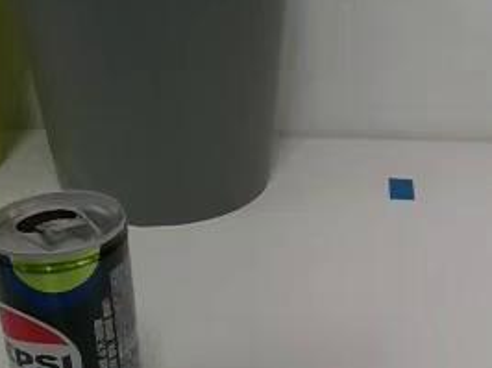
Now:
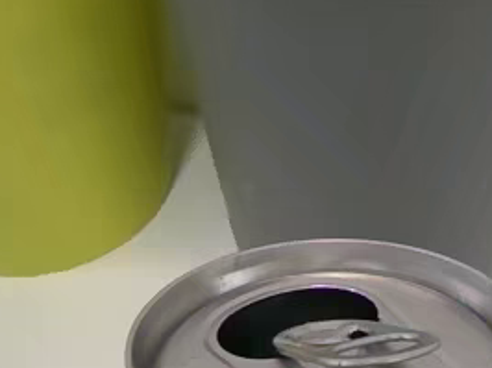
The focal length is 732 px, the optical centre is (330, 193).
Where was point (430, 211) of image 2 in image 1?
[189, 75]
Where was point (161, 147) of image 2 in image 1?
out of view
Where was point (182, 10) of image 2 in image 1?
out of view
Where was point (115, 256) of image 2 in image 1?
out of view
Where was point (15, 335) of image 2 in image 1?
out of view
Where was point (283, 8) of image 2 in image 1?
out of view
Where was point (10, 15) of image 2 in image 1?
out of view
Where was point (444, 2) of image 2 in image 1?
out of view
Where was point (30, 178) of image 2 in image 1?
out of view
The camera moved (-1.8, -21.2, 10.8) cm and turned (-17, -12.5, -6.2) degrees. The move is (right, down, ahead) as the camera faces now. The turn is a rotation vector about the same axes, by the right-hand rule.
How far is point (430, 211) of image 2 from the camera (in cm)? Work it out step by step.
Match in image 1: (189, 75)
Lens distortion: small
Without the rotation = (189, 75) rotated by (17, 12.5, 6.2) degrees = (373, -170)
Shift in y = -170 - 211 = -381 px
Pixels from centre = -170 - 193 = -363 px
Depth = (focal length · move down - pixels from centre · move ahead) / shift = (732 · (-21.2) - (-363) · 10.8) / (-381) = (-15518.4 - (-3920.4)) / (-381) = -11598 / (-381) = 30.4 cm
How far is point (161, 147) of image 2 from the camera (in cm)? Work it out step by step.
Match in image 1: out of view, so can't triangulate
Depth ≈ 44.0 cm
